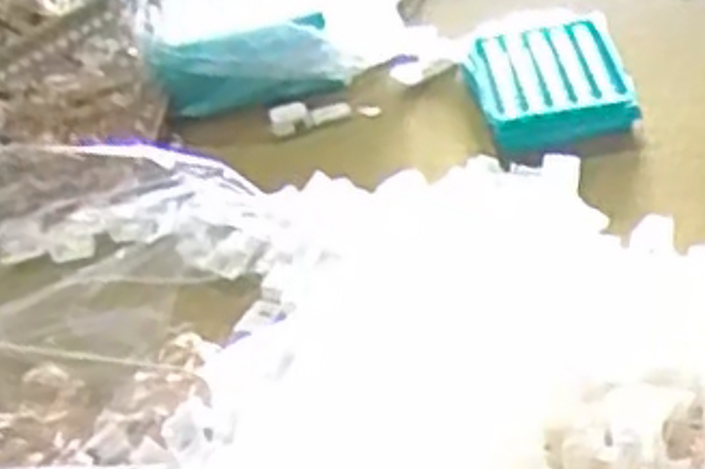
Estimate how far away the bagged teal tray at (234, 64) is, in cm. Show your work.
Endpoints: (158, 81), (337, 53)
Actual size ≈ 12.5 cm
Size in the image = √((337 − 158)² + (81 − 53)²) = 181 px
Focal length ≈ 1250 px
Depth = focal length × actual size ÷ size in the image = 1250 × 12.5 ÷ 181 = 86.3 cm
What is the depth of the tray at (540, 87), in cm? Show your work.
Endpoints: (474, 100), (622, 61)
Actual size ≈ 10.2 cm
Size in the image = √((622 − 474)² + (100 − 61)²) = 153 px
Depth = focal length × actual size ÷ size in the image = 1250 × 10.2 ÷ 153 = 83.3 cm
